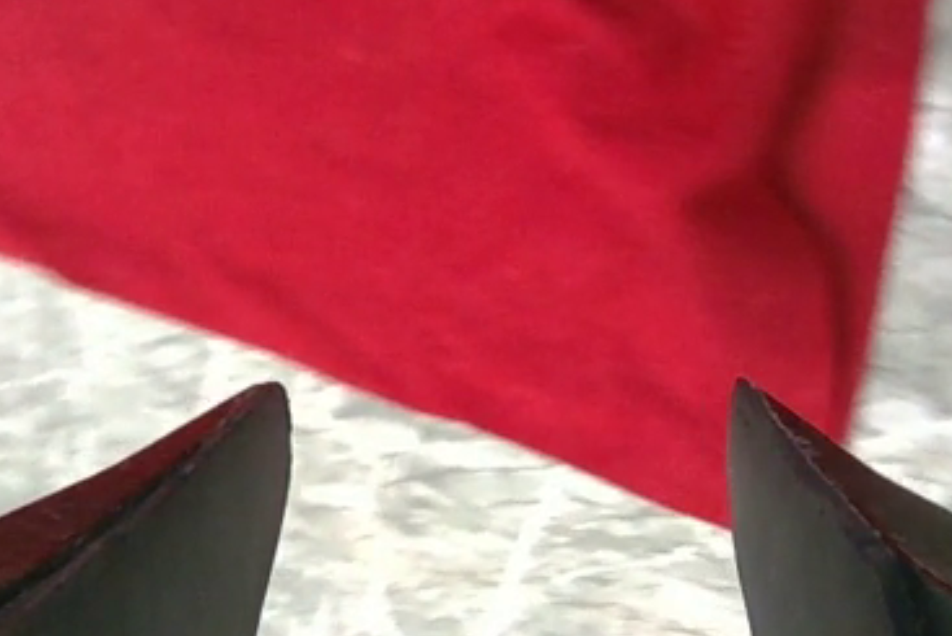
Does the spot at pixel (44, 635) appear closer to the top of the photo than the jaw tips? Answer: No.
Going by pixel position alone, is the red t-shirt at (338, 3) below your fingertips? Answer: No.
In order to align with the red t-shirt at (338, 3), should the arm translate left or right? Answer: Left.
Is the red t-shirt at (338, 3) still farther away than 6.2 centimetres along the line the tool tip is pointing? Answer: Yes.
